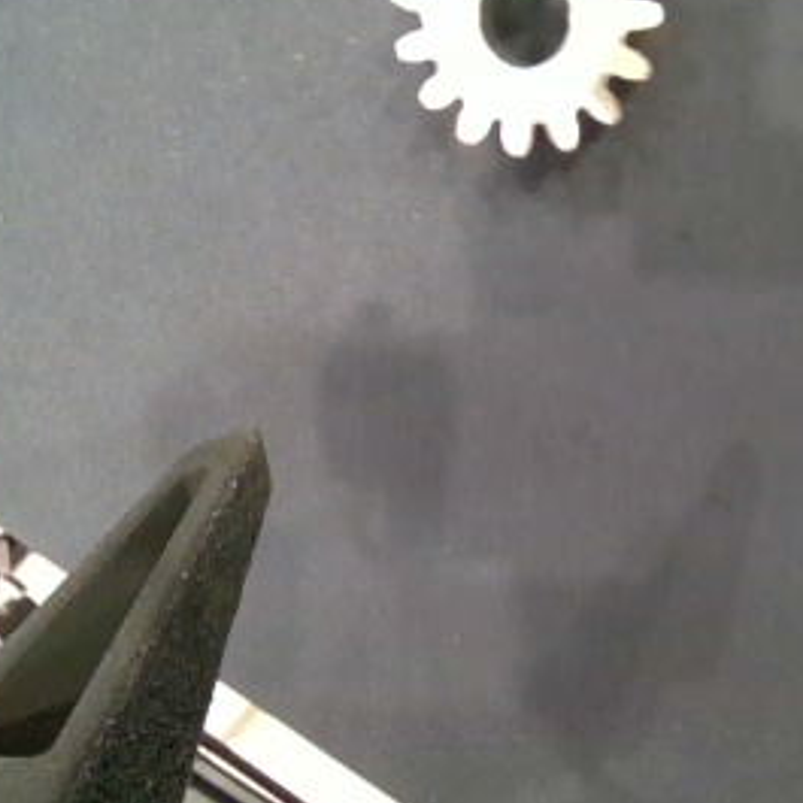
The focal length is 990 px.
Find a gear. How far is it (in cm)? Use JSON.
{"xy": [519, 95], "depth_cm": 15.8}
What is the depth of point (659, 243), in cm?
19.1
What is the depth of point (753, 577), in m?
0.222
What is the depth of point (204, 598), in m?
0.104
